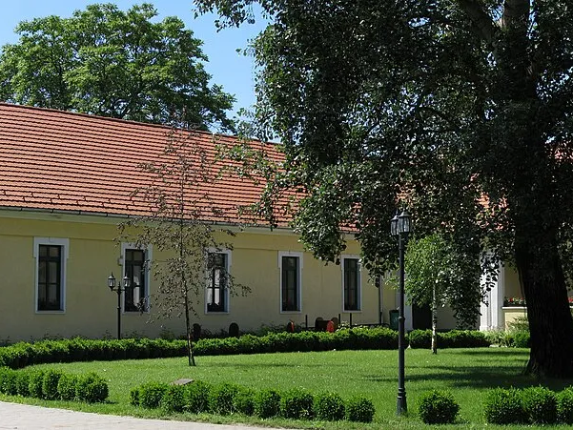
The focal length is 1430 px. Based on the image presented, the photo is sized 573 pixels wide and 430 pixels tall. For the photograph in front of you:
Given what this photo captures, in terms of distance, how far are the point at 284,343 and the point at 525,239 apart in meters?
11.4

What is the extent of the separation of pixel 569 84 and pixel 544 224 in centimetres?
235

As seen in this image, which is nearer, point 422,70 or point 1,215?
point 422,70

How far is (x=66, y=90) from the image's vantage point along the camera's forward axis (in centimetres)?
4733

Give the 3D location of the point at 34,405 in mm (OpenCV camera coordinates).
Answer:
(-3042, 2317, 17710)

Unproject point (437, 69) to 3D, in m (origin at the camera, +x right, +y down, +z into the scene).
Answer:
(2.05, -1.99, 19.44)

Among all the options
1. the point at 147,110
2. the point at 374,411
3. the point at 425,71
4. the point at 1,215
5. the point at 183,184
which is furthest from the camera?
the point at 147,110

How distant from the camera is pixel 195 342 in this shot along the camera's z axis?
28250 millimetres

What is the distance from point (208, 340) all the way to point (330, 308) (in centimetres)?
819

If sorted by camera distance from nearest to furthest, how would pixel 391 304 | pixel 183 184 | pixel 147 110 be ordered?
1. pixel 183 184
2. pixel 391 304
3. pixel 147 110

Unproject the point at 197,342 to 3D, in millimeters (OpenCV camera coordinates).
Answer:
(-1720, 2500, 28263)

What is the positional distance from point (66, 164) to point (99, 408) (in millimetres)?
16086

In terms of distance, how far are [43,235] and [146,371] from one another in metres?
8.67

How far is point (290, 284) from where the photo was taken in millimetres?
35326

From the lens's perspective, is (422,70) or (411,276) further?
(411,276)

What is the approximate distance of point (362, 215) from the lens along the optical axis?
1999cm

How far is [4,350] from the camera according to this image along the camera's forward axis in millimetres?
23935

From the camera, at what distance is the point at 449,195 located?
1887cm

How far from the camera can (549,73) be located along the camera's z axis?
63.6ft

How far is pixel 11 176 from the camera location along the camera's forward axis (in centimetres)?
3085

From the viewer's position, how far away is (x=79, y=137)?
34.2 m

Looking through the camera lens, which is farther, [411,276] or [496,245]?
[411,276]

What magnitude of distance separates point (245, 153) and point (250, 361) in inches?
187
